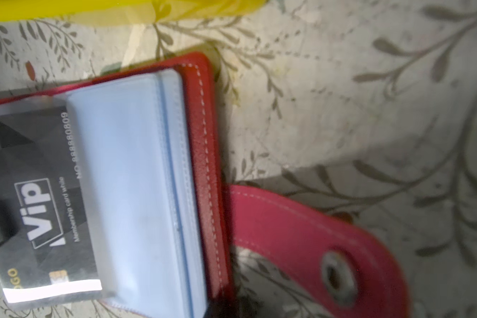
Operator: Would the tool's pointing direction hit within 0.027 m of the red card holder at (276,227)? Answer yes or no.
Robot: No.
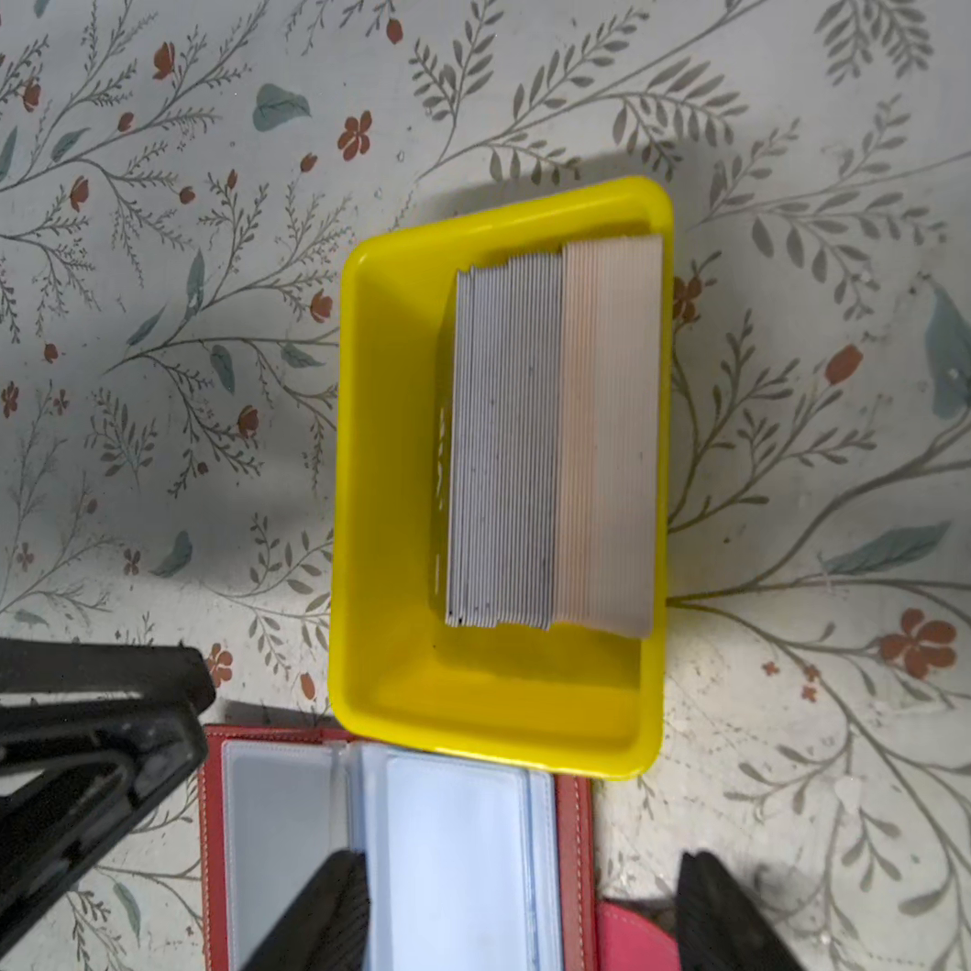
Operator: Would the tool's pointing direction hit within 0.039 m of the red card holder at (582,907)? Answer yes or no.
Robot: No.
